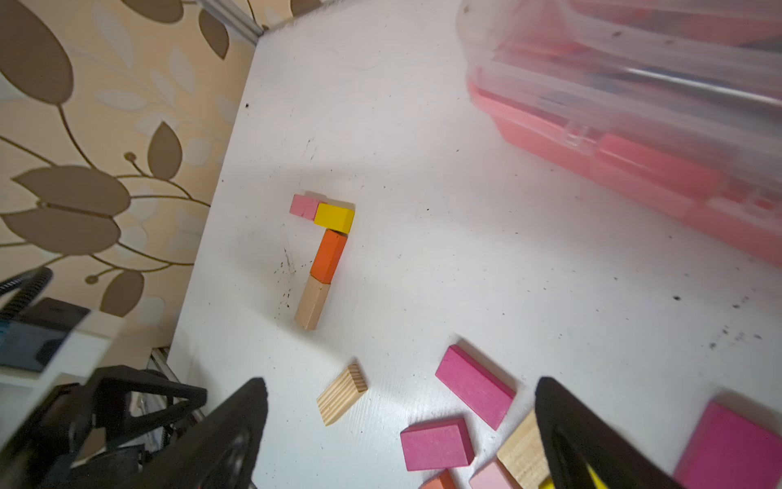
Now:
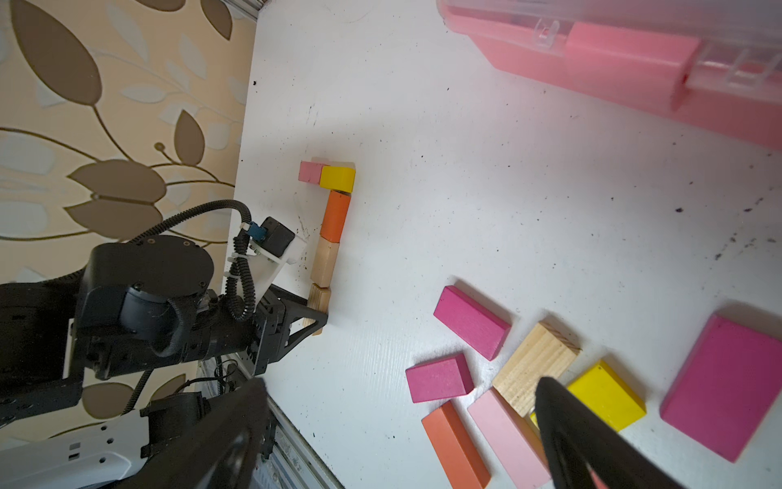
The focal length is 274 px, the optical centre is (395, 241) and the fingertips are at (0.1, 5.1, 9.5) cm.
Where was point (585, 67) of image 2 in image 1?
[613, 171]
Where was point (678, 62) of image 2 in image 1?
[701, 187]
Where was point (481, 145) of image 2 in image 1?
[489, 208]
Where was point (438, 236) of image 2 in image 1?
[441, 291]
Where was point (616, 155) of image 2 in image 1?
[618, 239]
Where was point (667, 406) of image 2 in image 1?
out of view
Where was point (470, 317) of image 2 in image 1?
[475, 381]
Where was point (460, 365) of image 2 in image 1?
[462, 432]
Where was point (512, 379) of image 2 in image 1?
[519, 452]
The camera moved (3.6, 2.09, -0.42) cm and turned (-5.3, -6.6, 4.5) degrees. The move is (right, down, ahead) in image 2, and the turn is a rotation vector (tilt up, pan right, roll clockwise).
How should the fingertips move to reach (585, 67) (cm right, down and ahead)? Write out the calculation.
Match in image 1: (613, 171)
Lens distortion: small
With the camera's turn undone = (613, 171) rotated by (5.3, 6.6, -4.5) degrees = (671, 113)
Parallax in x = 671 − 585 = 86 px
Pixels from centre = 671 − 395 = 276 px
Depth = (focal length × move right − pixels from centre × move ahead) / parallax = (274 × 3.6 − 276 × (-0.42)) / 86 = (986.4 − (-115.92)) / 86 = 1102.32 / 86 = 12.8 cm
Right of the camera ≈ 8.9 cm
Down from the camera ≈ -7.6 cm
Offset = (right, down, depth) − fingertips = (8.9, -7.6, 12.8) − (0.1, 5.1, 9.5) = (8.8, -12.7, 3.3) cm
Between the fingers? no
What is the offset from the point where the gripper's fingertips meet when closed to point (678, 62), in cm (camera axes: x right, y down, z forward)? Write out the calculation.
Match in image 1: (701, 187)
Lens distortion: small
With the camera's turn undone = (701, 187) rotated by (5.3, 6.6, -4.5) degrees = (787, 119)
Parallax in x = 787 − 678 = 109 px
Pixels from centre = 787 − 395 = 392 px
Depth = (focal length × move right − pixels from centre × move ahead) / parallax = (274 × 3.6 − 392 × (-0.42)) / 109 = (986.4 − (-164.64)) / 109 = 1151.04 / 109 = 10.6 cm
Right of the camera ≈ 11.0 cm
Down from the camera ≈ -6.5 cm
Offset = (right, down, depth) − fingertips = (11.0, -6.5, 10.6) − (0.1, 5.1, 9.5) = (10.9, -11.6, 1.1) cm
Between the fingers? no
